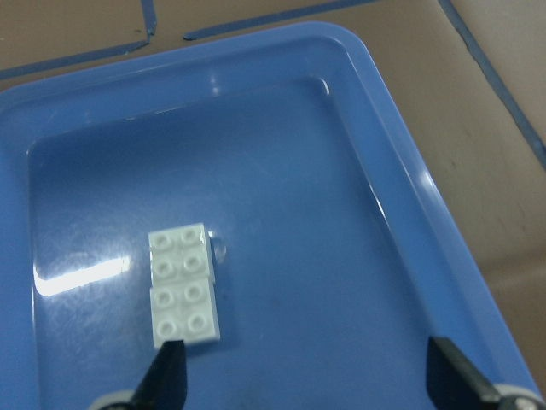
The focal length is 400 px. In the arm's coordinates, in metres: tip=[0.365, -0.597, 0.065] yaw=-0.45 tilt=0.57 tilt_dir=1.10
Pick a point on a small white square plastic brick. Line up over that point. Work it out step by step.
Small white square plastic brick: at (182, 307)
Going straight down, the gripper lands at: (296, 362)
Gap right in the picture: about -0.060 m
Gap up in the picture: about 0.027 m
Picture right, in the arm's axes = (cos(yaw), sin(yaw)) = (cos(-0.45), sin(-0.45)) = (0.900, -0.435)
Picture up, in the arm's axes = (-sin(yaw), cos(yaw)) = (0.435, 0.900)
Move = gap right * picture right + gap up * picture up = -0.060 * (0.900, -0.435) + 0.027 * (0.435, 0.900) = (-0.042, 0.050) m
New position = tip + move = (0.365, -0.597) + (-0.042, 0.050) = (0.323, -0.547) m
Length of the move = sqrt((-0.042)^2 + 0.050^2) = 0.065 m
Already lined up (within 0.02 m)? 0.065 >= 0.02, so no
